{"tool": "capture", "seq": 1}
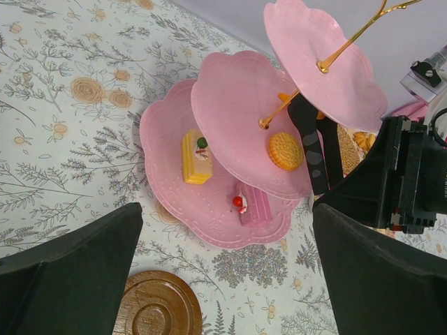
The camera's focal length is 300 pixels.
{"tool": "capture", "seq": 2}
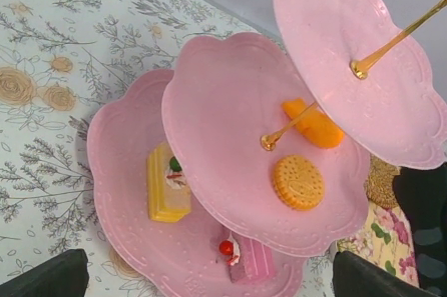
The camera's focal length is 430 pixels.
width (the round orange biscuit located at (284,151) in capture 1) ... 4.7 centimetres
